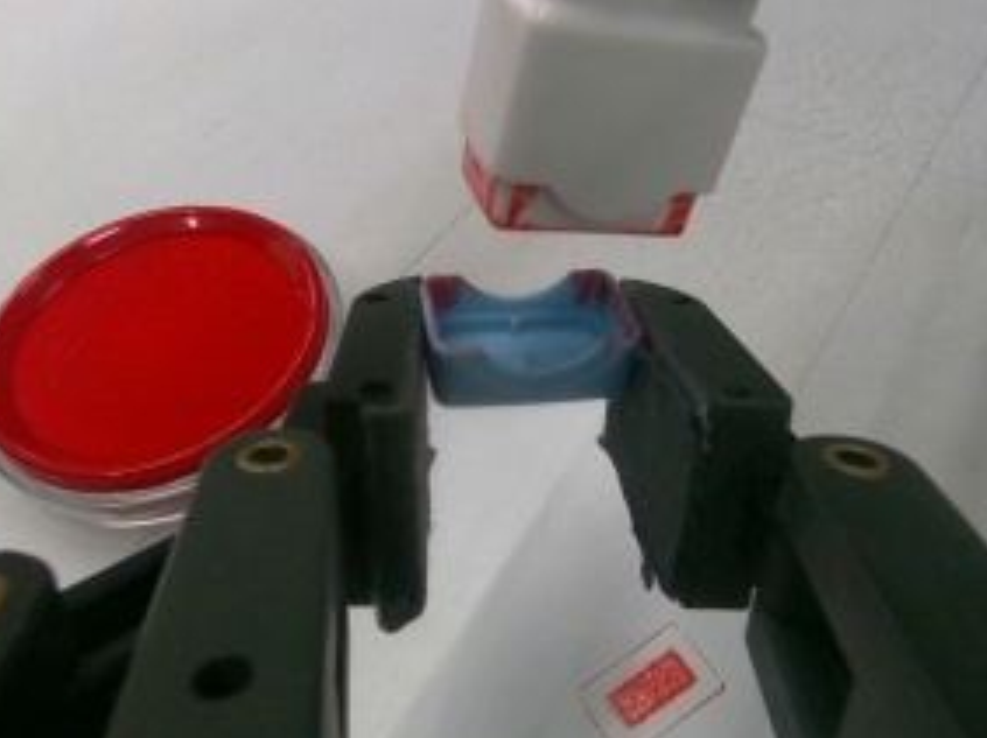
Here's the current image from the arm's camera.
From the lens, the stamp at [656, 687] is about 0.128 m away.
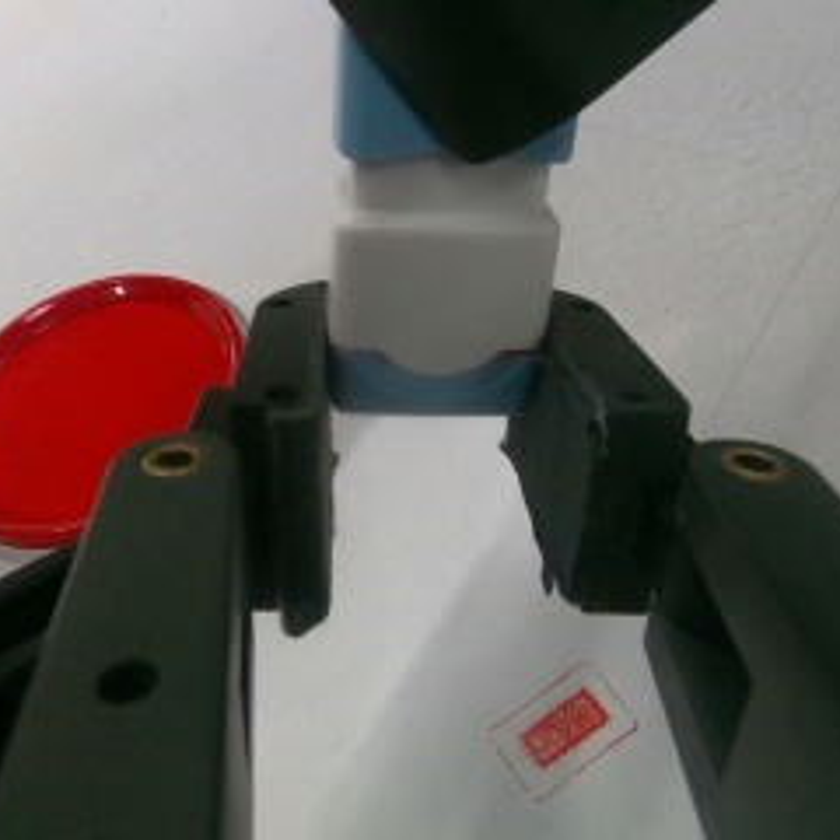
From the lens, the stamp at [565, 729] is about 0.128 m away.
